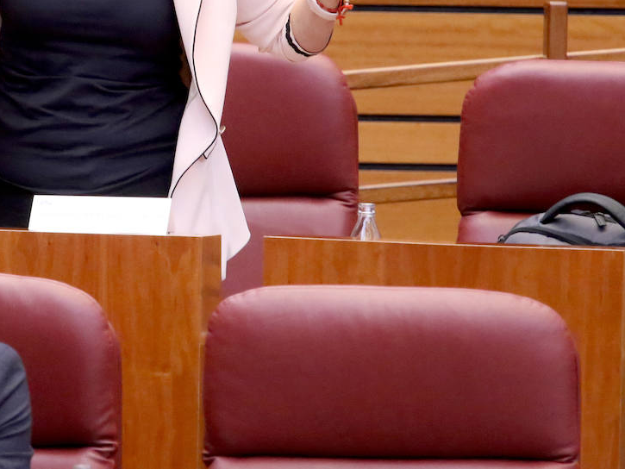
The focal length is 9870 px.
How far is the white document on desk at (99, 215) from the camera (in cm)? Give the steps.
Opposite edges: (30, 214), (169, 216)
Actual size ≈ 20.7 cm
Size in pixels = √((169 − 30)² + (216 − 214)²) = 139 px
Distance from the camera = focal length × actual size / size in pixels = 9870 × 20.7 / 139 = 1469.8 cm
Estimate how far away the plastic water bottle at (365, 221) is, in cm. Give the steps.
Opposite edges: (365, 202), (365, 240)
Actual size ≈ 5.8 cm
Size in pixels = 240 − 202 = 38 px
Distance from the camera = focal length × actual size / size in pixels = 9870 × 5.8 / 38 = 1506.5 cm
